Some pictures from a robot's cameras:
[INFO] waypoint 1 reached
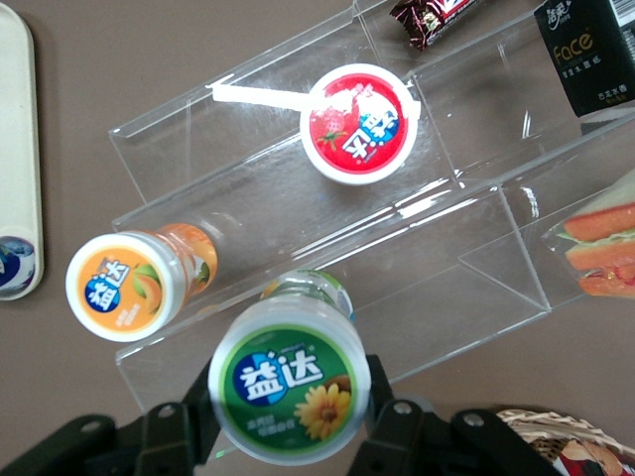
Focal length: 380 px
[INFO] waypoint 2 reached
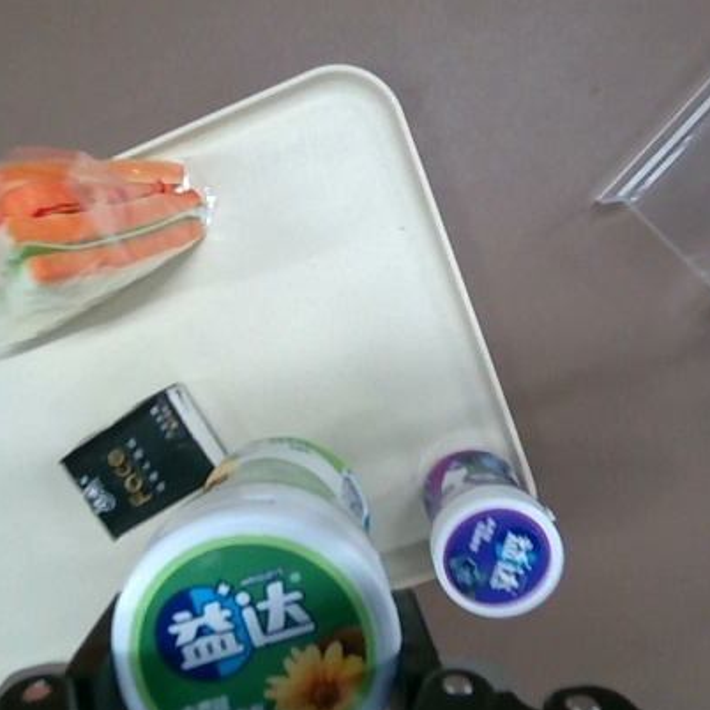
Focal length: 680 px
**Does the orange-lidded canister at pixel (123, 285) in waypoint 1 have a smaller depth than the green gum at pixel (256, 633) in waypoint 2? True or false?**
False

